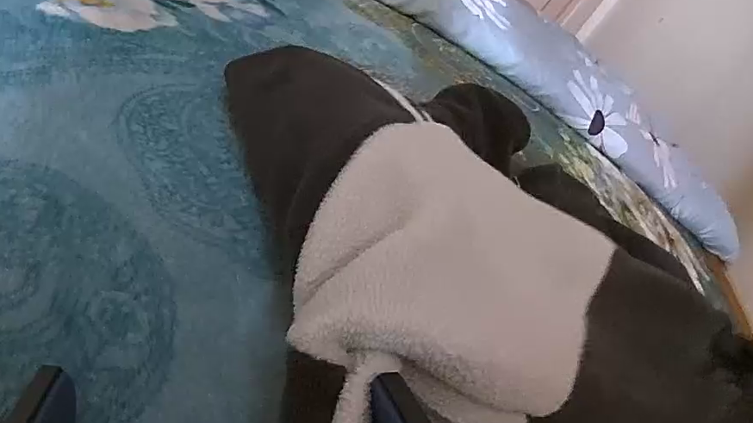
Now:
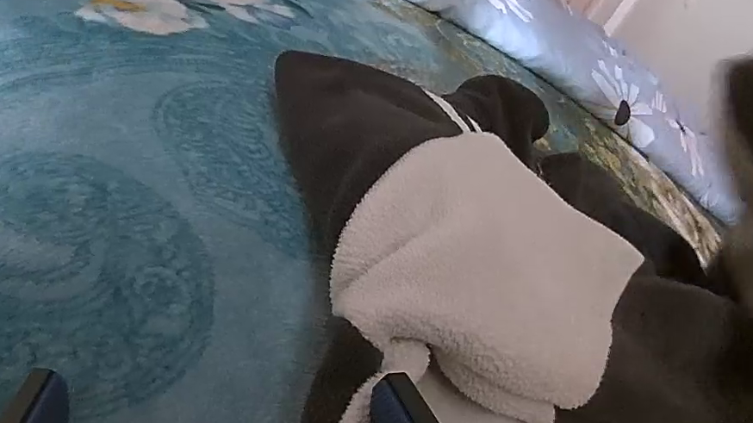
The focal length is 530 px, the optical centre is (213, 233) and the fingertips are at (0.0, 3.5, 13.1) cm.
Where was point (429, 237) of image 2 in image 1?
[389, 241]
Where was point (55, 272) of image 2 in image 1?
[3, 299]
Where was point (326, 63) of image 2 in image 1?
[281, 54]
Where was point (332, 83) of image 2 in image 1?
[281, 71]
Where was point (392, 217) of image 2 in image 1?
[350, 221]
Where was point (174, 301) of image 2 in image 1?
[131, 330]
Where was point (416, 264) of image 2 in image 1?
[377, 270]
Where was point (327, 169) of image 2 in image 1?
[287, 174]
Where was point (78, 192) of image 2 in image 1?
[30, 206]
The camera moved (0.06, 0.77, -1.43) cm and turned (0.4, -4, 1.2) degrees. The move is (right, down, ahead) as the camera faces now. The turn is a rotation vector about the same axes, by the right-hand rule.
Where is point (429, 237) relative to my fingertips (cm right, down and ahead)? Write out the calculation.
Same point in image 1: (389, 241)
Lens distortion: small
With the camera's turn undone = (389, 241) rotated by (-0.4, 4, -1.2) degrees = (431, 241)
Disparity in y = 241 − 237 = 4 px, too small to triangulate
Depth ≈ 14.1 cm
Right of the camera ≈ 6.1 cm
Down from the camera ≈ 0.1 cm
Offset = (right, down, depth) − fingertips = (6.1, 0.1, 14.1) − (0.0, 3.5, 13.1) = (6.1, -3.4, 1.0) cm
Between the fingers? no
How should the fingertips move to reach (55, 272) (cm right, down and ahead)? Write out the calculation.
Same point in image 1: (3, 299)
Lens distortion: too large to triangulate
Depth ≈ 14.5 cm
Right of the camera ≈ -4.5 cm
Down from the camera ≈ 1.1 cm
Offset = (right, down, depth) − fingertips = (-4.5, 1.1, 14.5) − (0.0, 3.5, 13.1) = (-4.5, -2.4, 1.4) cm
Between the fingers? no
